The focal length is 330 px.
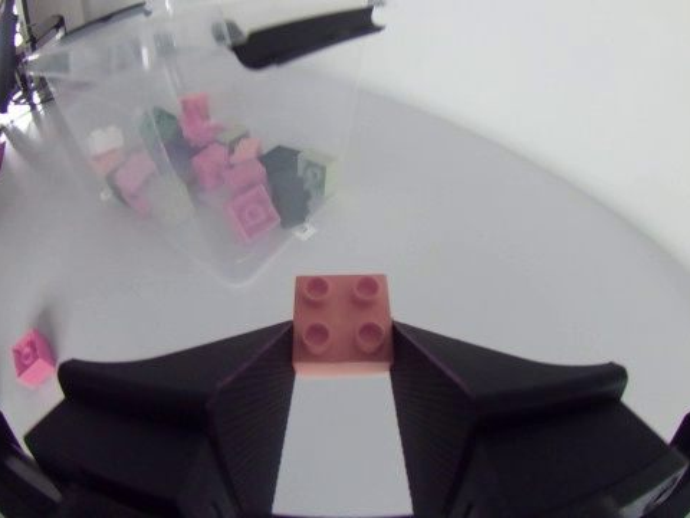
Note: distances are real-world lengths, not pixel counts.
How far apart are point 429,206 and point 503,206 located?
80mm

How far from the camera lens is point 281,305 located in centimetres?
21.4

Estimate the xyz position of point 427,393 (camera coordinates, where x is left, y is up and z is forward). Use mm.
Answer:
(-19, -31, 68)

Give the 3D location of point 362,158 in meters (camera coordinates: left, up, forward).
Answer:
(-0.019, 0.103, 0.327)

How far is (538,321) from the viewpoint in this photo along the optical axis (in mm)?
208

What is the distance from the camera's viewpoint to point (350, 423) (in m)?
0.166

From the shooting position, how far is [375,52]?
40.7 cm

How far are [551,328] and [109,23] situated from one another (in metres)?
0.486

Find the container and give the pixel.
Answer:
(212,87)

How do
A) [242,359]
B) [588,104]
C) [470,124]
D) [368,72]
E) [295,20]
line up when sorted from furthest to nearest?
1. [368,72]
2. [470,124]
3. [588,104]
4. [295,20]
5. [242,359]

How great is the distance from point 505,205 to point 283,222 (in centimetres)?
21.0

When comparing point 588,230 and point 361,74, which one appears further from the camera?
point 361,74

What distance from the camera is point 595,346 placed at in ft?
0.630

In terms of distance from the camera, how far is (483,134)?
38.1cm

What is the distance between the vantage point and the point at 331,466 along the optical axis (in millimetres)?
150

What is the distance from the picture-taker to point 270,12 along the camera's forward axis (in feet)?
0.692

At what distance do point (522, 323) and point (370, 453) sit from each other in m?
0.139

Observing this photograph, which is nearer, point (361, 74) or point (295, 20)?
point (295, 20)
